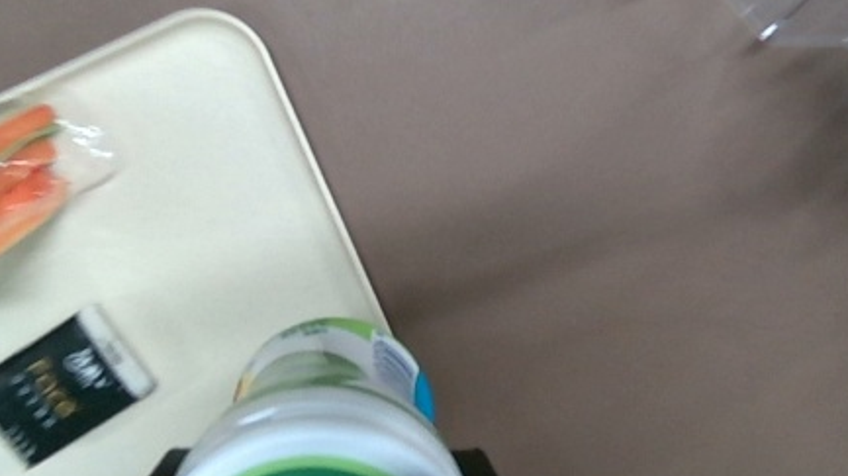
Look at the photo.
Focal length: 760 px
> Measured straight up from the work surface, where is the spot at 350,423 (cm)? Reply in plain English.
It's 27.0 centimeters up.
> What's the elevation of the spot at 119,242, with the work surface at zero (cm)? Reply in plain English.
Its height is 0.0 centimeters.
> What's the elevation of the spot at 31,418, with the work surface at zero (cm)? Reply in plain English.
Its height is 2.9 centimeters.
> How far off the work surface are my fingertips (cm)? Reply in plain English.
I'd estimate 23.7 centimeters.
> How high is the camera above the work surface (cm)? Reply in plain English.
It's 38.0 centimeters up.
